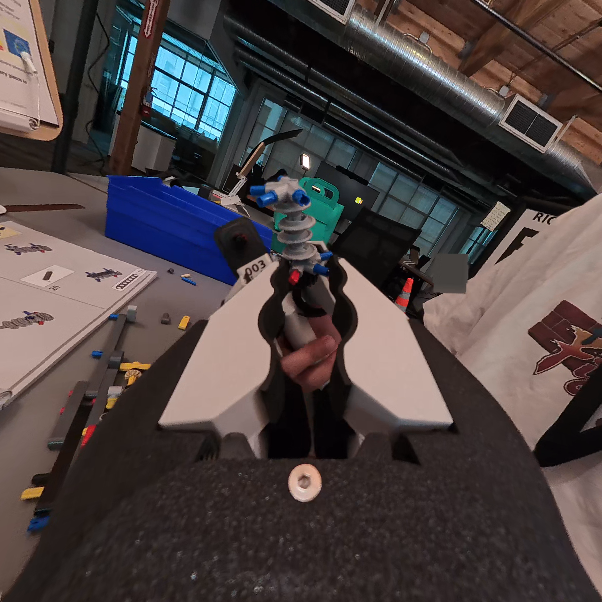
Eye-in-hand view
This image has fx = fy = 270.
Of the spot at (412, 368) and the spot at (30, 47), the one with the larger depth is the spot at (30, 47).
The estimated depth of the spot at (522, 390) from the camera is 255 mm.
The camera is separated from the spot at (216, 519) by 47 mm.
